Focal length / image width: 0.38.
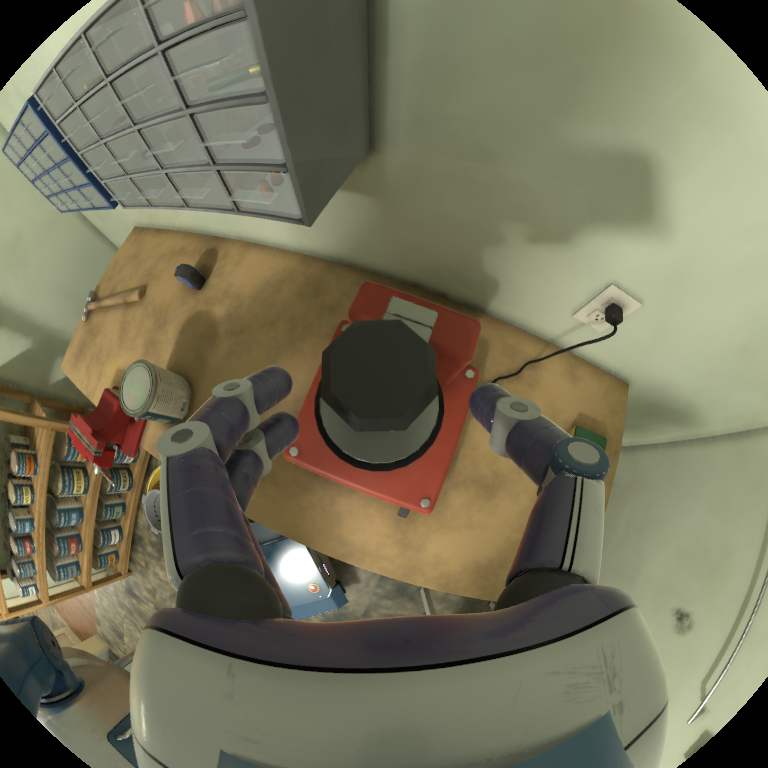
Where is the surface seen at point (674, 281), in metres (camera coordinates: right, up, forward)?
(0.417, 0.147, 0.249)

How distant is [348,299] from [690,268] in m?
0.608

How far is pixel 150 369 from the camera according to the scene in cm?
41.1

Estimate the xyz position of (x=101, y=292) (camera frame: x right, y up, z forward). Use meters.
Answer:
(-0.916, 0.297, 0.591)

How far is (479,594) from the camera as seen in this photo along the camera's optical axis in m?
0.445

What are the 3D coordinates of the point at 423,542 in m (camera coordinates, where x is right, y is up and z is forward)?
(0.072, -0.288, 0.471)

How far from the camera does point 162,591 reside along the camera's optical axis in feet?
3.721

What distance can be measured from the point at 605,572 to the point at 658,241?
3.915 feet

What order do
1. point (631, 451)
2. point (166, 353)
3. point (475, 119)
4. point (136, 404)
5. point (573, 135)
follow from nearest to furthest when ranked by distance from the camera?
point (573, 135) < point (475, 119) < point (136, 404) < point (166, 353) < point (631, 451)

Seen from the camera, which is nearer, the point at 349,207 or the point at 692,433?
the point at 349,207

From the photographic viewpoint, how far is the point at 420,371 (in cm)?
14.2

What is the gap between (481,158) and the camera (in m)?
0.256

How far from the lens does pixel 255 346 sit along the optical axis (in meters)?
0.550

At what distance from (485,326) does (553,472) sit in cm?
53.6

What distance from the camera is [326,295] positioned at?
22.70 inches

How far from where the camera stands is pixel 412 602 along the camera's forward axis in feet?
3.948

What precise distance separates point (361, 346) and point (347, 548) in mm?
456

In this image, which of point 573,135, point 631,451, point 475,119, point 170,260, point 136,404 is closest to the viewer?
point 573,135

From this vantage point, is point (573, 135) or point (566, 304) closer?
point (573, 135)

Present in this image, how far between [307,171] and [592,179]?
304mm

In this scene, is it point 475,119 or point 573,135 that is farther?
point 475,119

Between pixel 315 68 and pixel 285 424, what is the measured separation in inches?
10.38

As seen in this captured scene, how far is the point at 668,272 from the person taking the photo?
24.5 cm
